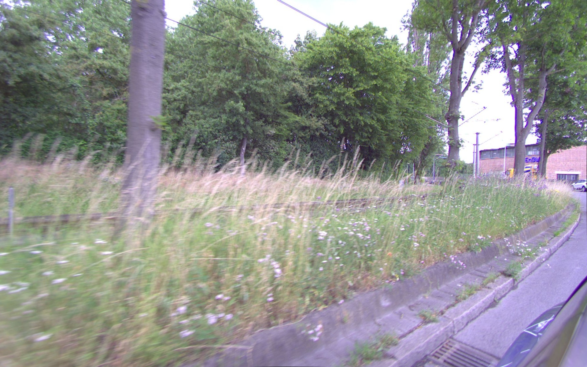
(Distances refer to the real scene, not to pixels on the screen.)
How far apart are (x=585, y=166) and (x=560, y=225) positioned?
81.7 metres

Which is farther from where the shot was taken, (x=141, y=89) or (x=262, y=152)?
(x=262, y=152)

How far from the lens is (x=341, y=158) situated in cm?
2707

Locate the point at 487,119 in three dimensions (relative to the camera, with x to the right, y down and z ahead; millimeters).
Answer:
(14783, -4328, 22658)

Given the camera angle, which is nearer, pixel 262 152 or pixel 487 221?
pixel 487 221

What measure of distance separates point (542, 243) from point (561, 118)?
84.7ft

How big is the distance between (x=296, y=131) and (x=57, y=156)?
2076 centimetres

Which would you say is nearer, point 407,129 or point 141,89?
point 141,89

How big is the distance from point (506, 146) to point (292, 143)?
261 ft

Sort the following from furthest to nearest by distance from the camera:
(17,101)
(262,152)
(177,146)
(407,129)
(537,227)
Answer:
(407,129) > (262,152) > (177,146) > (17,101) > (537,227)

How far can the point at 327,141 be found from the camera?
25783 mm

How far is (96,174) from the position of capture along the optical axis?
1371 cm

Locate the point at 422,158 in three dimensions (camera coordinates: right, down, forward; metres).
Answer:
(22.50, -3.55, 51.50)

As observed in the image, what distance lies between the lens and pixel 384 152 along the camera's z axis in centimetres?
3221

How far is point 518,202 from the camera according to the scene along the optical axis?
6705 millimetres

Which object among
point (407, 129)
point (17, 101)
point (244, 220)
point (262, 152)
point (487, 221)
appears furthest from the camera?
point (407, 129)

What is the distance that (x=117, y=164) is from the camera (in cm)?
1498

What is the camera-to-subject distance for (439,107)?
131 ft

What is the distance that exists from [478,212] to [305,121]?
60.3 feet

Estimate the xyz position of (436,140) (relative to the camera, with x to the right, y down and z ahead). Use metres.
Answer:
(23.38, -6.04, 48.48)

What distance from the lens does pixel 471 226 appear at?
4921mm

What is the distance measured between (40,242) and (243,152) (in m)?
13.5

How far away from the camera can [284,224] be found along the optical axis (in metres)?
10.2
